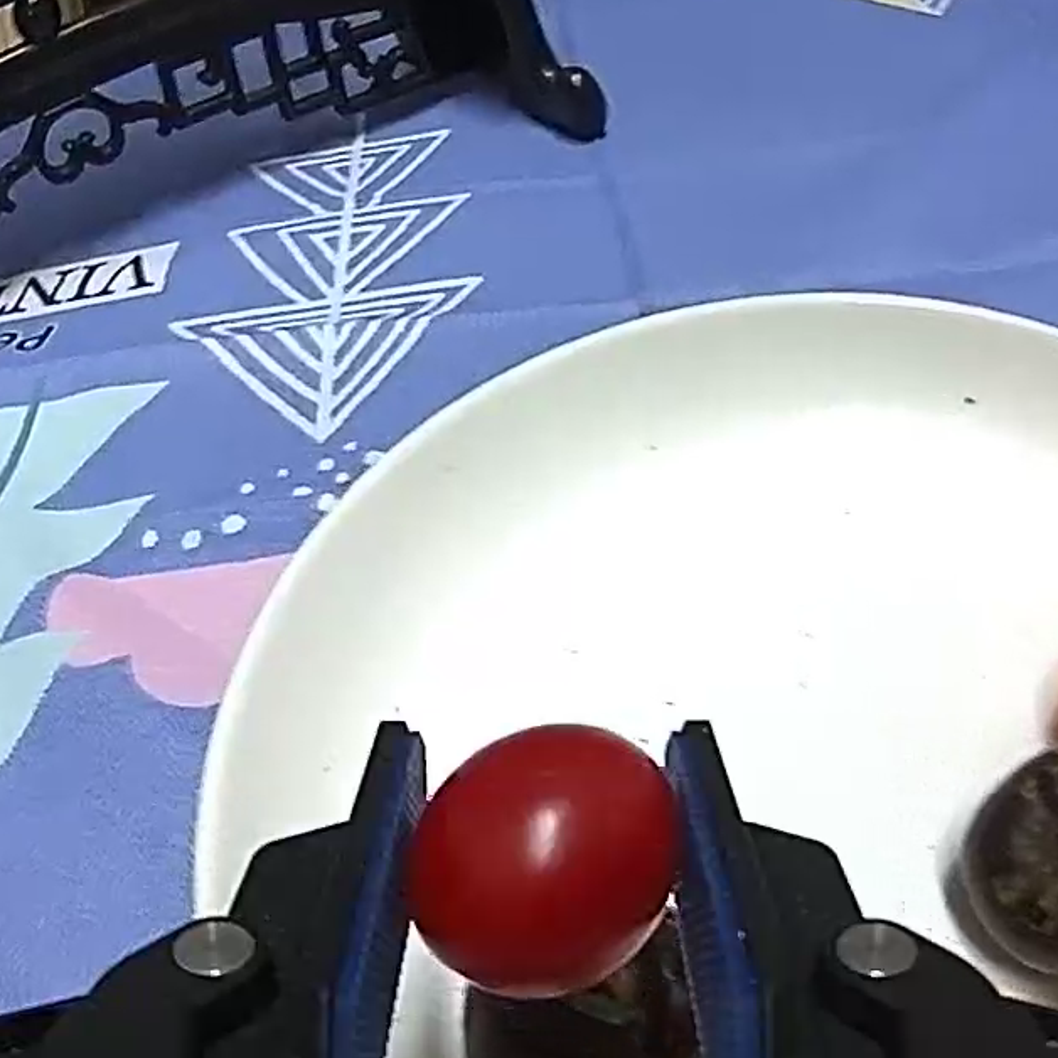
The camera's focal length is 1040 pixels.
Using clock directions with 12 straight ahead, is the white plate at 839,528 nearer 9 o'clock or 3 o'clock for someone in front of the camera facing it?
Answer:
9 o'clock
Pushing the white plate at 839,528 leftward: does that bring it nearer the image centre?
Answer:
yes
